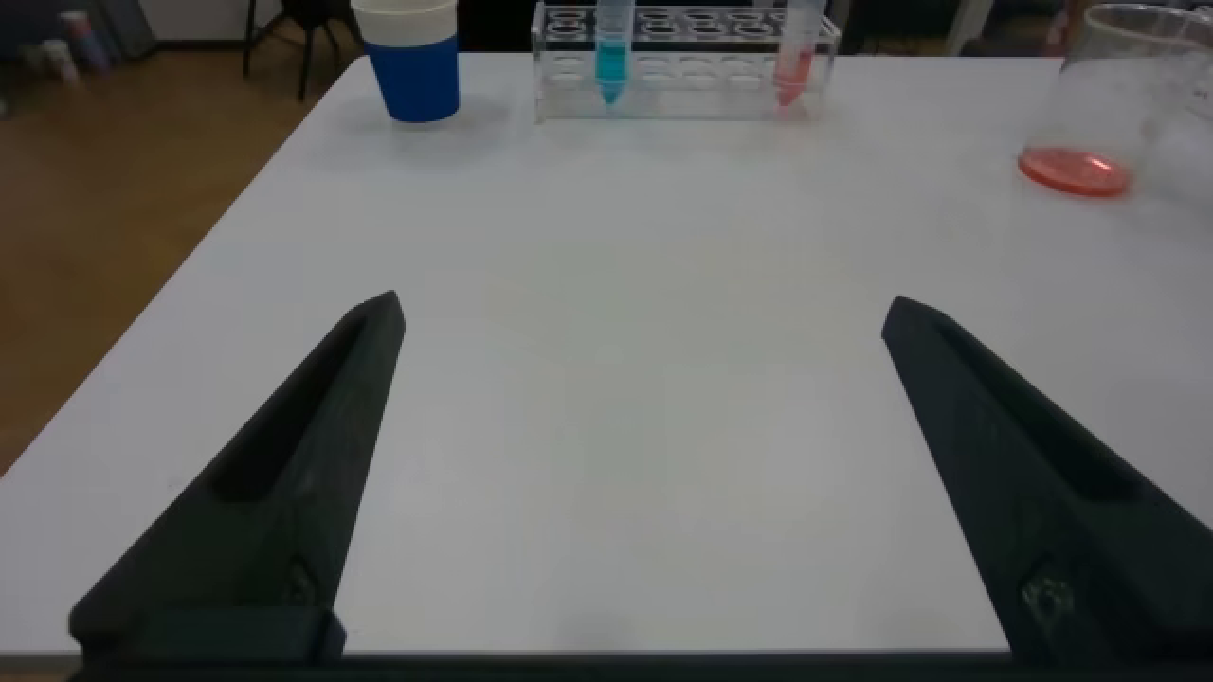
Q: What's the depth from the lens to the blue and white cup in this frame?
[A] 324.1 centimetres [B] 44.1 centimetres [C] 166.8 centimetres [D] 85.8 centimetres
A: B
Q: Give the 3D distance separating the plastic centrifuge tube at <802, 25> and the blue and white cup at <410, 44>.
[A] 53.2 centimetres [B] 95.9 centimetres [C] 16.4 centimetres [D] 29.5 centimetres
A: D
